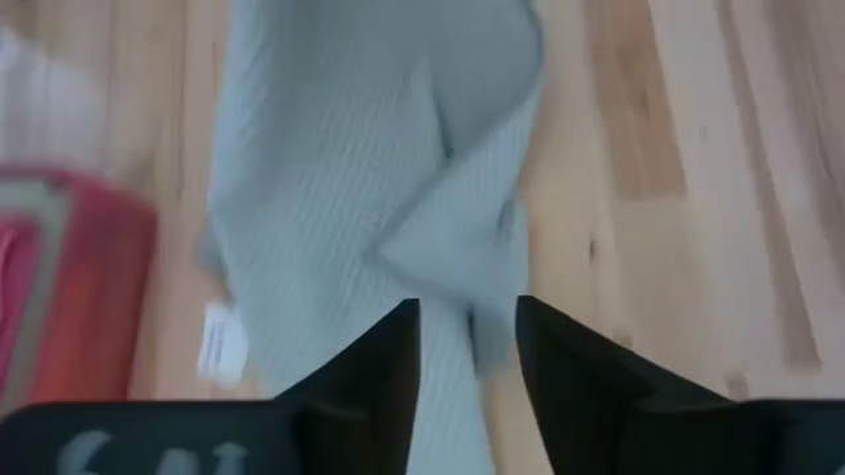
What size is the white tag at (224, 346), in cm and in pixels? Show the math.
Physical span ≈ 5.1 cm
Endpoints: (219, 383), (230, 306)
Span in pixels = √((230 − 219)² + (383 − 306)²) = 78 px
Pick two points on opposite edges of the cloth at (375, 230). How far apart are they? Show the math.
Physical span ≈ 21.3 cm
Endpoints: (211, 220), (527, 241)
Span in pixels = √((527 − 211)² + (241 − 220)²) = 317 px
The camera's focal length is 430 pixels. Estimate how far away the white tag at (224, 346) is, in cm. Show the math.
Distance from the camera = focal length × physical span ÷ span in pixels = 430 × 5.1 ÷ 78 = 28.1 cm
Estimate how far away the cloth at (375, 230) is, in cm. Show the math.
Distance from the camera = focal length × physical span ÷ span in pixels = 430 × 21.3 ÷ 317 = 28.9 cm
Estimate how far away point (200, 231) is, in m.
0.30
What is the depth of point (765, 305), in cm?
22.5
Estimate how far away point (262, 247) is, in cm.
29.1
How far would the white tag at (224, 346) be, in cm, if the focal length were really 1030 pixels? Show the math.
Distance from the camera = focal length × physical span ÷ span in pixels = 1030 × 5.1 ÷ 78 = 67.3 cm
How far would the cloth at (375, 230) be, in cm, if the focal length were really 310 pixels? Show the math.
Distance from the camera = focal length × physical span ÷ span in pixels = 310 × 21.3 ÷ 317 = 20.8 cm
